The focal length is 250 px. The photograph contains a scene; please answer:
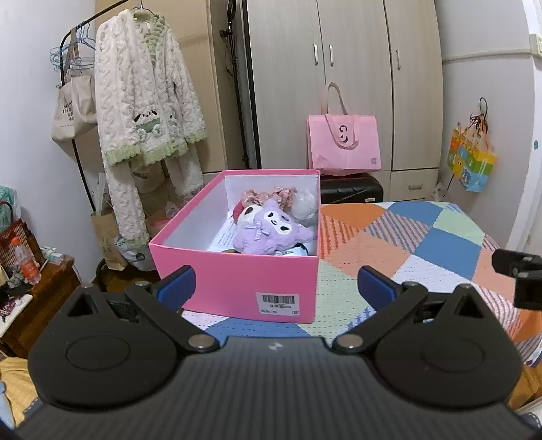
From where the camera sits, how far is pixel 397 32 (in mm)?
912

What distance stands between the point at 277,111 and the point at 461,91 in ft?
3.169

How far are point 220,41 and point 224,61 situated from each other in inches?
4.88

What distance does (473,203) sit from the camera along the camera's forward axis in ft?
3.110

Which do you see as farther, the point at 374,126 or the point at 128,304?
the point at 374,126

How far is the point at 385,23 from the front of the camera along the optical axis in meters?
0.896

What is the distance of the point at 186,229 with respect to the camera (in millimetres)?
373

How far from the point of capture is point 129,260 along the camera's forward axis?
1.116 meters

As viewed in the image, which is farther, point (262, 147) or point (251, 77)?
point (262, 147)

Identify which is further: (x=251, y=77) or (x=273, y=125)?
(x=273, y=125)

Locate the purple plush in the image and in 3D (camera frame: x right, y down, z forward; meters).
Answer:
(271, 228), at (-0.004, 0.028, 0.362)

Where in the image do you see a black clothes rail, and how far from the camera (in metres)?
[82,171], 1.091 metres

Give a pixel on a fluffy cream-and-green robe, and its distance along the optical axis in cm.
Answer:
[142, 101], 76.0 cm

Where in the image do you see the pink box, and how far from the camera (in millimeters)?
[236,281], 273 millimeters

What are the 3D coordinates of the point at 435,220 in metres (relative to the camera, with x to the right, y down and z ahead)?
(0.359, 0.025, 0.479)

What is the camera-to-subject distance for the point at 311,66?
39.53 inches

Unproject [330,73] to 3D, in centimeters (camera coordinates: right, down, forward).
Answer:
(25.7, -62.0, 101.9)

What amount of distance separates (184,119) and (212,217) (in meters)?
0.747

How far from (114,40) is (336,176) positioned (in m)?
1.060

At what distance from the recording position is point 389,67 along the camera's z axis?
99.9 centimetres

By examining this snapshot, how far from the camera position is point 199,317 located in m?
0.313
